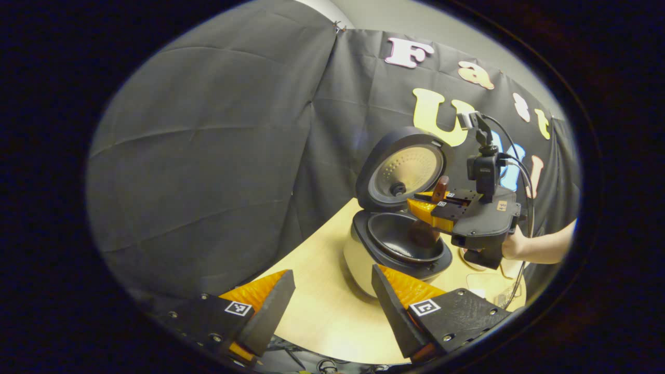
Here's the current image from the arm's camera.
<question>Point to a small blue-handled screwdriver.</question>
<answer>Not visible</answer>
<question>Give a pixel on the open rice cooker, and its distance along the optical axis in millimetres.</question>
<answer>394,244, 467 mm</answer>
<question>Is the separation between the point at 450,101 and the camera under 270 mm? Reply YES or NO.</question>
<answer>NO</answer>
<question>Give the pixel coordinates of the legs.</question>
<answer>No legs in view</answer>
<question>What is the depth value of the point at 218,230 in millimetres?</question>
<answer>599</answer>
